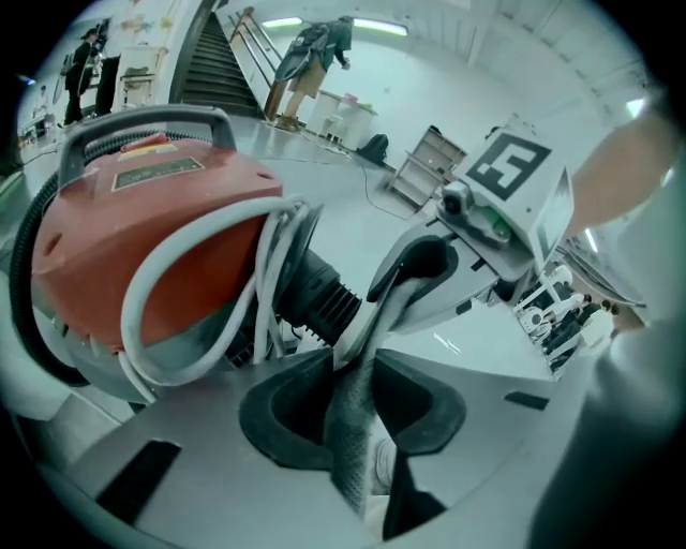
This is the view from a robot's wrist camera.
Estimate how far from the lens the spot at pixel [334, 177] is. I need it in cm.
Approx. 102.5 cm
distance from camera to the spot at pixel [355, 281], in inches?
Approx. 28.9 in
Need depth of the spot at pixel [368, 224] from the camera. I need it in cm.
Approx. 119.8 cm
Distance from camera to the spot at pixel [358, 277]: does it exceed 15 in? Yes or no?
Yes
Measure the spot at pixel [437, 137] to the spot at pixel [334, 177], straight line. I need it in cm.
Approx. 230.6 cm
